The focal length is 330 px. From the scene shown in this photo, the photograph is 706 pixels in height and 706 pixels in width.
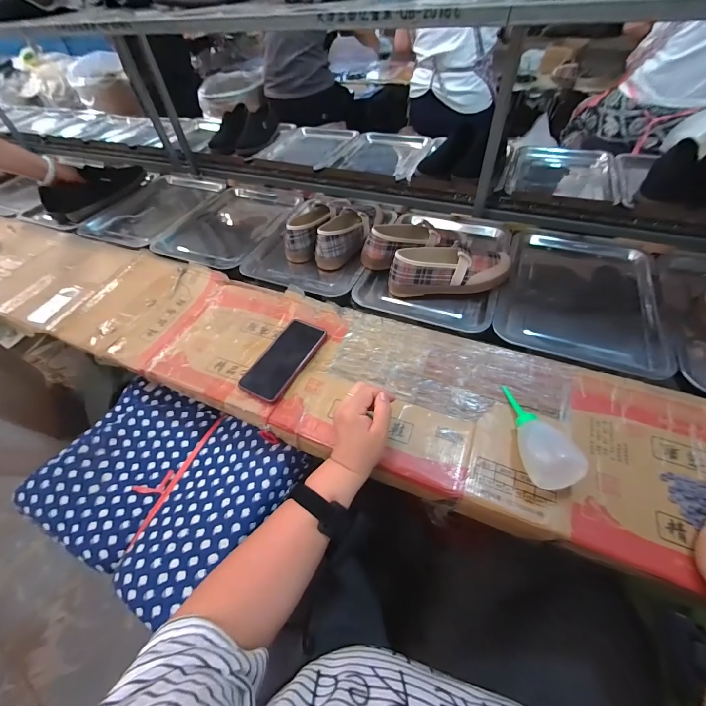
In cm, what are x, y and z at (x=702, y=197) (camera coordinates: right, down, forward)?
(89.8, -40.0, 83.7)

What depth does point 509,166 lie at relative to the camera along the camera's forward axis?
1.009 m

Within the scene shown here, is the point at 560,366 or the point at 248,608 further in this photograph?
the point at 560,366

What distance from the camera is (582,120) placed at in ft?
5.387

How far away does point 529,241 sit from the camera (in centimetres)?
74.5

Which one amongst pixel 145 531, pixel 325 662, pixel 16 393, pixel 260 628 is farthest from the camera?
pixel 16 393

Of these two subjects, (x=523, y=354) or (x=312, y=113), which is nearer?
(x=523, y=354)

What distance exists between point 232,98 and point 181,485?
2216mm

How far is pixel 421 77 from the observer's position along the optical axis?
1.528 meters

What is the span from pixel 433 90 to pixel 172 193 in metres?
1.260

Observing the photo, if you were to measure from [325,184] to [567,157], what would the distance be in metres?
0.829

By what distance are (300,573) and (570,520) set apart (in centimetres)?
32.4

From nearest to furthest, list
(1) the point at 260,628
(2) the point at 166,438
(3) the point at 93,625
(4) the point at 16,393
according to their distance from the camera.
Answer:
(1) the point at 260,628 → (2) the point at 166,438 → (3) the point at 93,625 → (4) the point at 16,393

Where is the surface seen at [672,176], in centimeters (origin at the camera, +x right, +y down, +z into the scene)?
(87.0, -48.2, 88.7)

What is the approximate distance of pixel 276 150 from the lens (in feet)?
4.080

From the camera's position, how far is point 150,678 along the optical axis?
23.2 centimetres

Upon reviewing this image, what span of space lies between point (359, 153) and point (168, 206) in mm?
682

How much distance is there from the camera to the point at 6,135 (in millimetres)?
1584

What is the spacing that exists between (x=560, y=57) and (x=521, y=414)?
234.5 cm

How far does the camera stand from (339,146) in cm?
123.8

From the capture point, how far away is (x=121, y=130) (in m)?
1.736

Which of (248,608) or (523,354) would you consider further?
(523,354)

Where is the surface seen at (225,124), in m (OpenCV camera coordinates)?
(-0.487, -0.876, 1.249)
